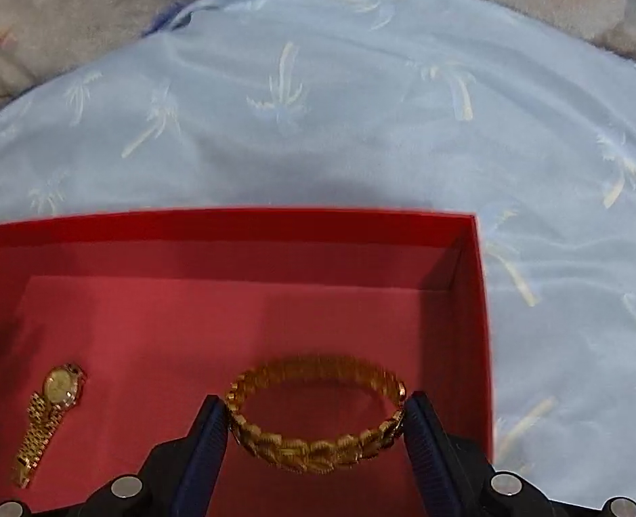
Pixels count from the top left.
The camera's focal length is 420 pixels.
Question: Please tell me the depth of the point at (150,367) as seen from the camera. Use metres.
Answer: I'd estimate 0.168 meters.

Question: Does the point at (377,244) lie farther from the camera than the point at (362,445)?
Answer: yes

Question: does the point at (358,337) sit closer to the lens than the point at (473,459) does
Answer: no

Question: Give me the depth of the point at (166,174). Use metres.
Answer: Its depth is about 0.219 meters.

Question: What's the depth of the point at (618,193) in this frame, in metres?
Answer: Maybe 0.162 meters.

